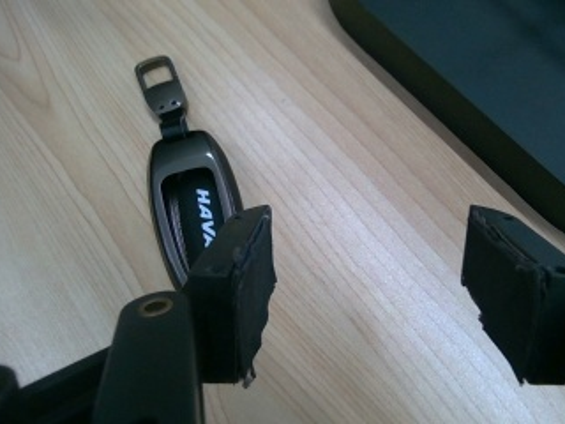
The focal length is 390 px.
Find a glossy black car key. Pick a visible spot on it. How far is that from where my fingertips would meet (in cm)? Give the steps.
Where the fingertips would meet: pixel (366, 234), depth ≈ 11.2 cm
Glossy black car key: pixel (195, 198), depth ≈ 18.2 cm
Ahead = object depth - fingertip depth = 18.2 - 11.2 = 7.0 cm
Right of the fingertips ≈ -7.6 cm
Down from the fingertips ≈ -1.3 cm
Total distance = √(ahead² + right² + down²) = √(7.0² + (-7.6)² + (-1.3)²) = 10.4 cm
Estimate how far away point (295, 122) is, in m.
0.215
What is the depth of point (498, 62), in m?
0.234
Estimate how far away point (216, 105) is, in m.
0.217
